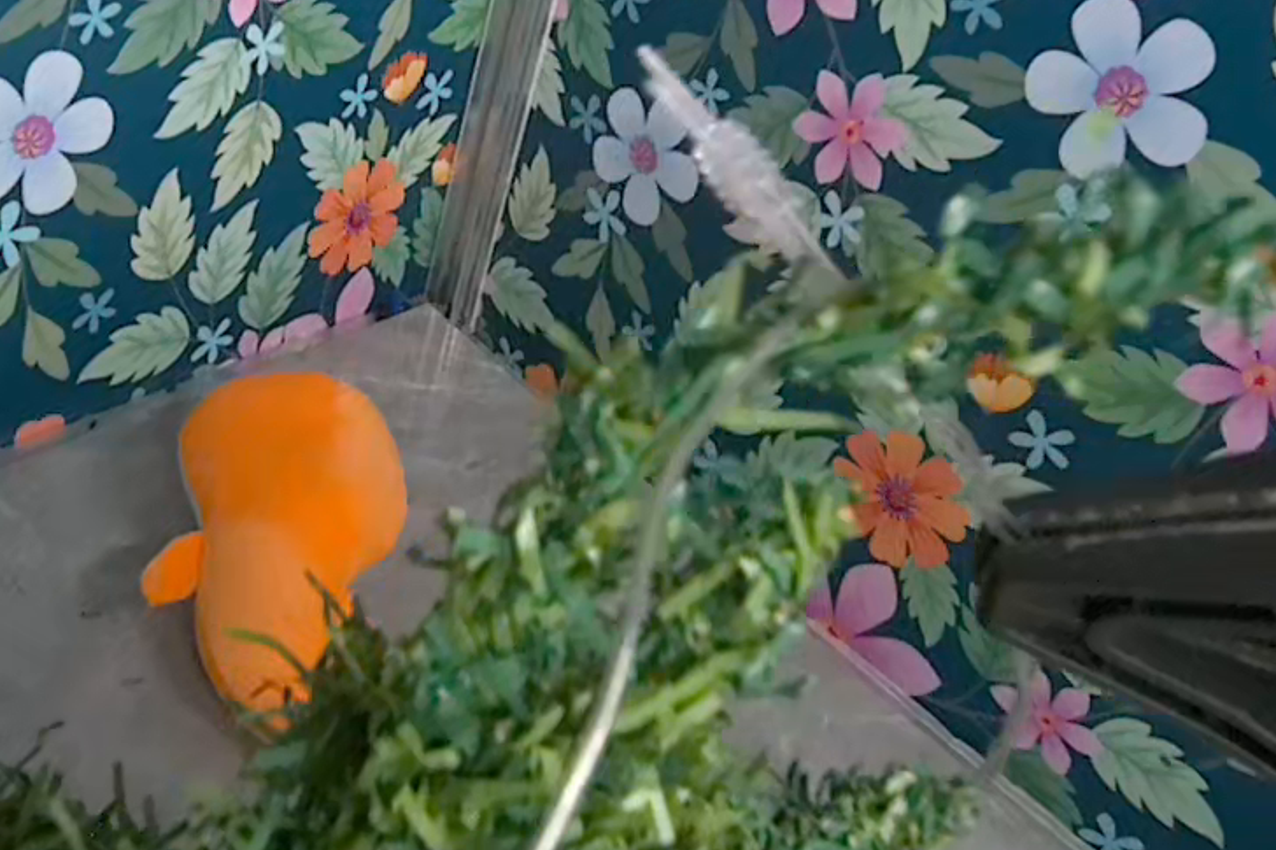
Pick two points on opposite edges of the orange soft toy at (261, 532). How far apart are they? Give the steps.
True size ≈ 14.2 cm
Edges: (198, 635), (351, 387)
Apparent size = √((351 − 198)² + (635 − 387)²) = 291 px
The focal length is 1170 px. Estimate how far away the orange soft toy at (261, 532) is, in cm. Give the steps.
Depth = focal length × true size / apparent size = 1170 × 14.2 / 291 = 57.1 cm
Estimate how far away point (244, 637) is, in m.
0.565
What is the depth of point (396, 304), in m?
0.925
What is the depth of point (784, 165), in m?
0.735
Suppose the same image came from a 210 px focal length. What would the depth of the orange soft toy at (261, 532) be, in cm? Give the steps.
Depth = focal length × true size / apparent size = 210 × 14.2 / 291 = 10.2 cm
